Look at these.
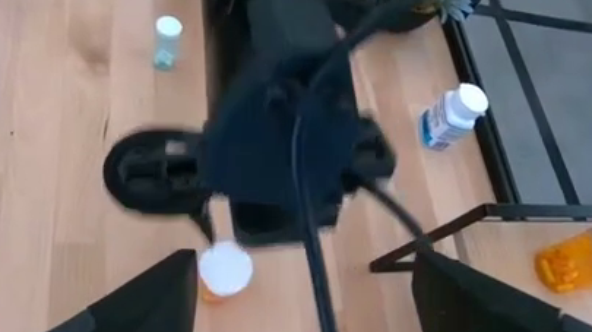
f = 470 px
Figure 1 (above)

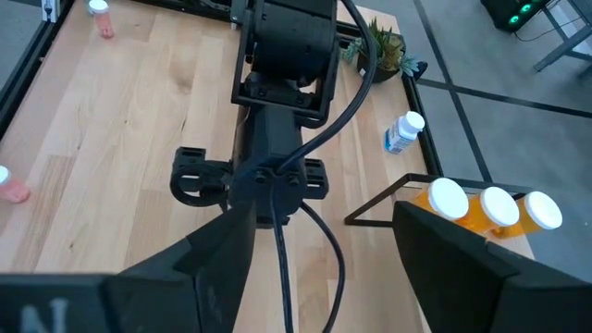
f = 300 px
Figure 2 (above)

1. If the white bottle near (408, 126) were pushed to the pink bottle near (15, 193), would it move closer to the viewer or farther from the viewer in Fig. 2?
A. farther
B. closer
B.
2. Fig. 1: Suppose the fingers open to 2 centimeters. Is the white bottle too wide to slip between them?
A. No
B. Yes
B.
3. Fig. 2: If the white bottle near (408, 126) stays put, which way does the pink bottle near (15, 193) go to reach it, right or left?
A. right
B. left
A.
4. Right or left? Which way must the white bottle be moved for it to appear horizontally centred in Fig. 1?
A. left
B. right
A.
